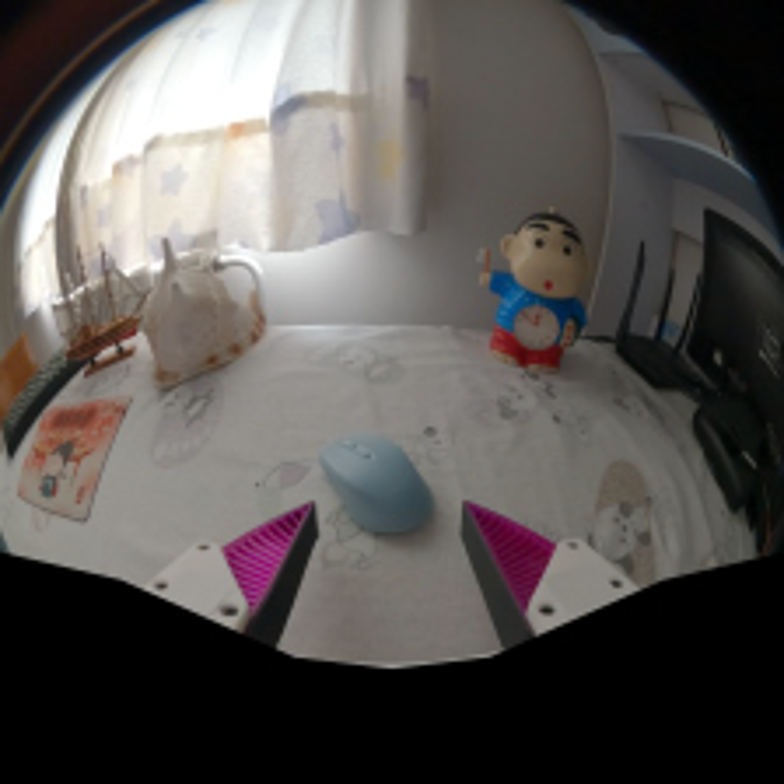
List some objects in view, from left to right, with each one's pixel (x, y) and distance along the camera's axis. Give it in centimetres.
- blue computer mouse: [379, 488]; 20.7 cm
- cartoon boy figurine: [540, 316]; 35.5 cm

